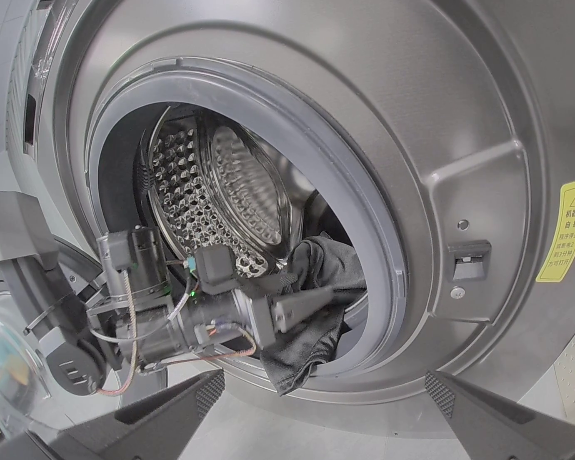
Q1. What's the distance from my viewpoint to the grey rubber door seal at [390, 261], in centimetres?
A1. 9.9

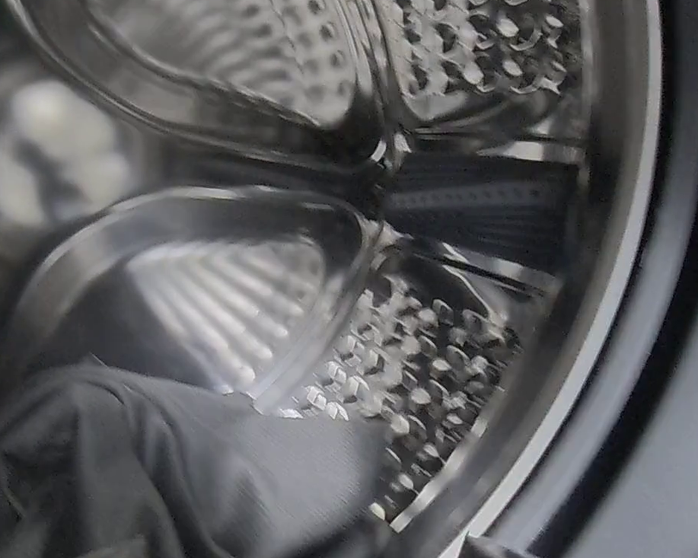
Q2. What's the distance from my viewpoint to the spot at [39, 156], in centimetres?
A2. 16.4

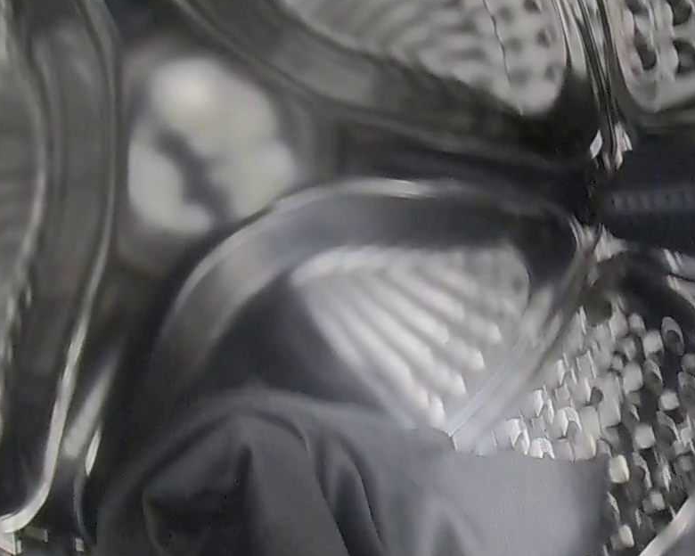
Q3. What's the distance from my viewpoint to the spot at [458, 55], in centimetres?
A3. 26.2

